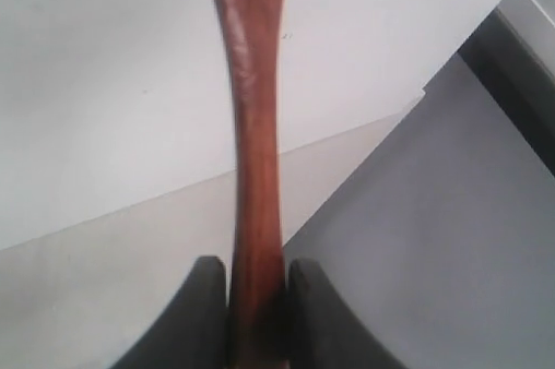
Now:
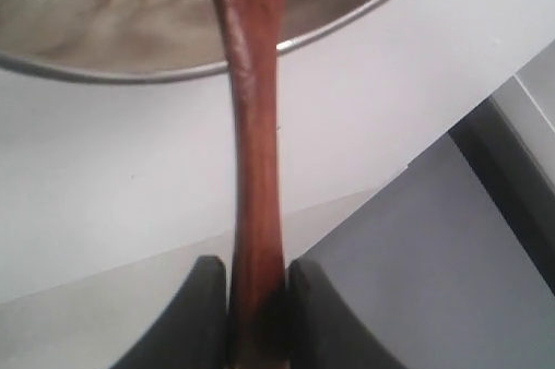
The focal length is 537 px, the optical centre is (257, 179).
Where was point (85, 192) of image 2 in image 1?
[100, 111]
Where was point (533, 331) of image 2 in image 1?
out of view
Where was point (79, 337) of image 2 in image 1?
[114, 287]
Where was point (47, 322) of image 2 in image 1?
[82, 266]
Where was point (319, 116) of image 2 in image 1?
[322, 24]
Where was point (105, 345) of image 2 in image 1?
[141, 297]
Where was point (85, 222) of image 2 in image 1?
[104, 147]
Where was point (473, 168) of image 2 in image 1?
[493, 100]
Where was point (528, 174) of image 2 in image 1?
[549, 99]
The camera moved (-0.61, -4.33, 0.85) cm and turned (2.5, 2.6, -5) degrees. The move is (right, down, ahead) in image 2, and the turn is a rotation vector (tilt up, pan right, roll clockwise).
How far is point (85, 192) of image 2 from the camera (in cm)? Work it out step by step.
Match in image 1: (100, 111)
Lens distortion: small
Without the rotation = (100, 111) rotated by (-2.5, -2.6, 5) degrees = (80, 119)
Shift in y = 119 − 192 = -73 px
Pixels from centre = 119 − 179 = -60 px
Depth = (focal length × move down − pixels from centre × move ahead) / shift = (537 × (-4.33) − (-60) × 0.85) / (-73) = (-2325.21 − (-51)) / (-73) = -2274.21 / (-73) = 31.2 cm
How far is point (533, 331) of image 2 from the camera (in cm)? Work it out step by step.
Match in image 1: out of view, so can't triangulate
Depth by eye ≈ 90.4 cm
